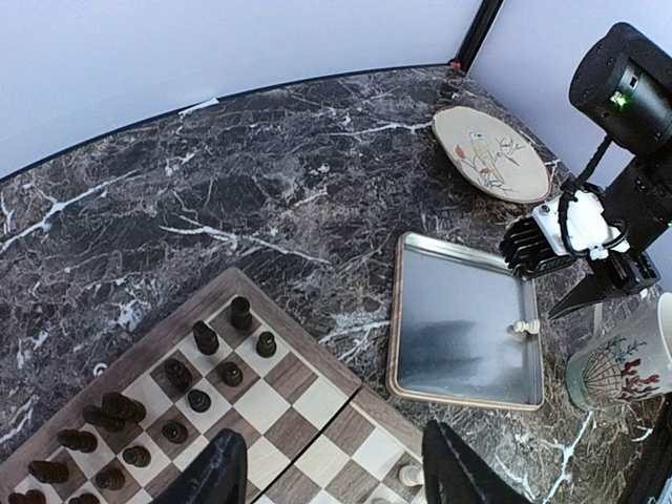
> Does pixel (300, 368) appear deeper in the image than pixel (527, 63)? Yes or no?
no
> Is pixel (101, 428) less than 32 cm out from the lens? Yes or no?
yes
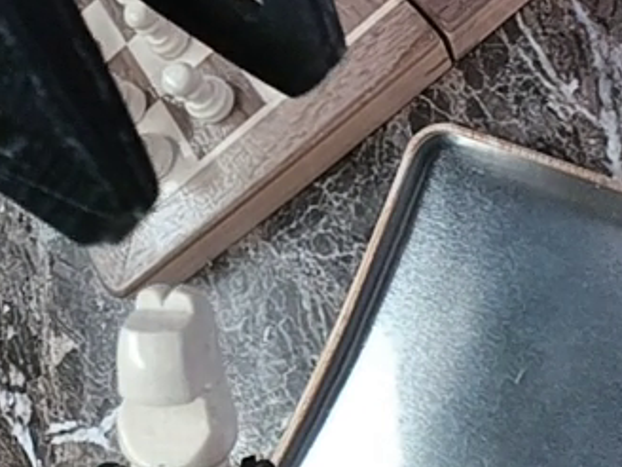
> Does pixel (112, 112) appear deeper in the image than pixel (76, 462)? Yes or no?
no
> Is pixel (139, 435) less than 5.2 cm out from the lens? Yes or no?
no
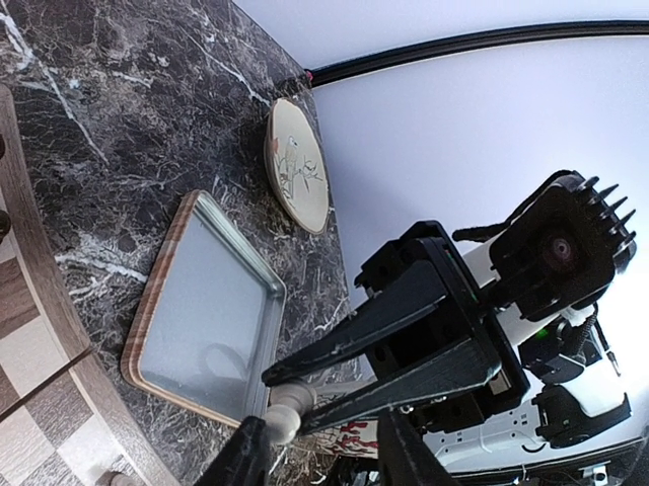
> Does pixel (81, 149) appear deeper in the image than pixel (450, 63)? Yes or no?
no
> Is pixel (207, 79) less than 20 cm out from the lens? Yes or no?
no
